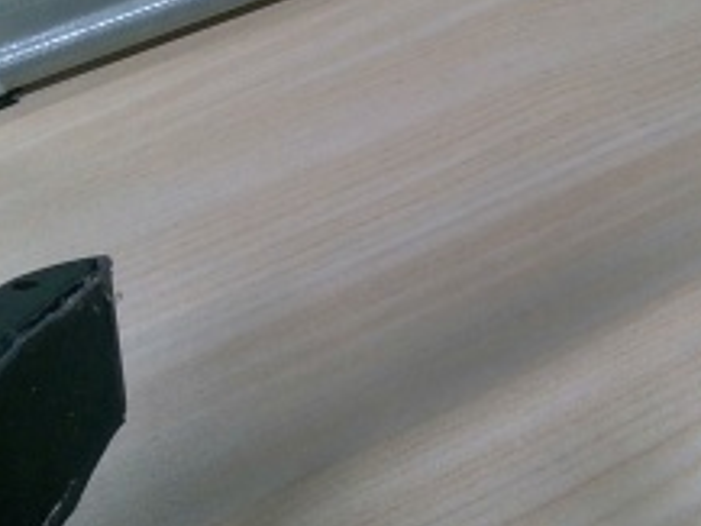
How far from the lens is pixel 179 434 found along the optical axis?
0.415 ft

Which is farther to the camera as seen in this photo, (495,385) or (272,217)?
(272,217)

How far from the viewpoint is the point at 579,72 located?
159 millimetres

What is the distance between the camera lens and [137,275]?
0.142 m

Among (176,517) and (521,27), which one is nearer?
(176,517)

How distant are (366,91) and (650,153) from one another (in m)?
0.064

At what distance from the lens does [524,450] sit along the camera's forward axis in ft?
0.394

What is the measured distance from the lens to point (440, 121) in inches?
6.10

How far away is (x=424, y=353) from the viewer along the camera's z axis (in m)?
0.130

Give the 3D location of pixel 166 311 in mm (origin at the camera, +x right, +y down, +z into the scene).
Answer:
(-35, 9, 138)

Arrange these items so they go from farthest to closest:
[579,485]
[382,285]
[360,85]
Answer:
[360,85]
[382,285]
[579,485]

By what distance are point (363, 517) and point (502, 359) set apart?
3.7 centimetres

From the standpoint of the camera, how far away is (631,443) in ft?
0.390

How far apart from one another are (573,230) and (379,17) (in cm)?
7.3

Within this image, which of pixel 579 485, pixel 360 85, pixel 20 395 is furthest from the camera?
pixel 360 85

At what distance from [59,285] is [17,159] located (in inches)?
3.45

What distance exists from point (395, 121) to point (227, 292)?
0.175ft

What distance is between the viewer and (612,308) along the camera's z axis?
13.1 centimetres

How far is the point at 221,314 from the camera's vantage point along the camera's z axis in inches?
5.40

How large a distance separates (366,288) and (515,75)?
0.064 m

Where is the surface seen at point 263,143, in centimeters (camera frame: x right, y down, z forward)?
(-1.9, -2.6, 15.6)

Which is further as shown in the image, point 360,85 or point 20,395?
point 360,85

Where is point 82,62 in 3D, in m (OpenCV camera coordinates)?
(-0.064, -0.048, 0.170)
